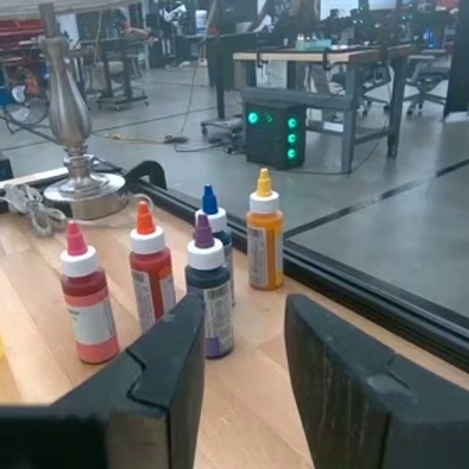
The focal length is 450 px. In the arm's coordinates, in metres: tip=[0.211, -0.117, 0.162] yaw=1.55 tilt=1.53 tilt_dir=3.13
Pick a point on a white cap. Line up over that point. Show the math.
White cap: pixel (205, 257)
Spot straight below the gripper: below the picture
Error right in the picture ≈ -0.009 m
Error up in the picture ≈ 0.211 m
Picture right, in the arm's axes = (cos(yaw), sin(yaw)) = (cos(1.55), sin(1.55)) = (0.021, 1.000)
Picture up, in the arm's axes = (-sin(yaw), cos(yaw)) = (-1.000, 0.021)
Move = error right * picture right + error up * picture up = -0.009 * (0.021, 1.000) + 0.211 * (-1.000, 0.021) = (-0.211, -0.005) m
Target = tip + move = (0.211, -0.117) + (-0.211, -0.005) = (0.000, -0.122) m
Distance to move = sqrt((-0.211)^2 + (-0.005)^2) = 0.211 m
Lined up to begin with (within 0.02 m)? 0.211 >= 0.02, so no
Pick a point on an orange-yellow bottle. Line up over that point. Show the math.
Orange-yellow bottle: pixel (264, 215)
Spot straight below the gripper: below the picture
Error right in the picture ≈ 0.048 m
Error up in the picture ≈ 0.313 m
Picture right, in the arm's axes = (cos(yaw), sin(yaw)) = (cos(1.55), sin(1.55)) = (0.021, 1.000)
Picture up, in the arm's axes = (-sin(yaw), cos(yaw)) = (-1.000, 0.021)
Move = error right * picture right + error up * picture up = 0.048 * (0.021, 1.000) + 0.313 * (-1.000, 0.021) = (-0.312, 0.055) m
Target = tip + move = (0.211, -0.117) + (-0.312, 0.055) = (-0.101, -0.062) m
Distance to move = sqrt((-0.312)^2 + 0.055^2) = 0.317 m
Lined up to begin with (within 0.02 m)? 0.317 >= 0.02, so no
